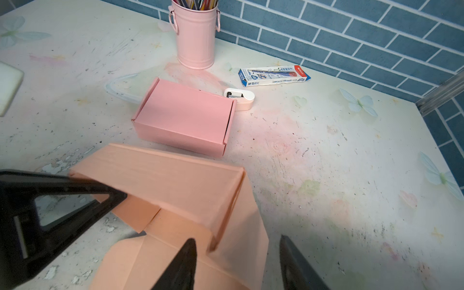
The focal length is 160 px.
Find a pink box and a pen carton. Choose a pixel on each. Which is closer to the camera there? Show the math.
Pink box: at (182, 117), depth ≈ 27.7 cm
Pen carton: at (269, 75), depth ≈ 42.8 cm
Compare the depths: 27.7 < 42.8
Closer to the camera: pink box
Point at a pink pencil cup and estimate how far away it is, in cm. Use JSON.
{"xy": [194, 24], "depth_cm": 32.8}
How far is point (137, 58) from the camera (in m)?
0.389
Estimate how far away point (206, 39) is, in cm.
36.3
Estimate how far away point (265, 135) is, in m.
0.348
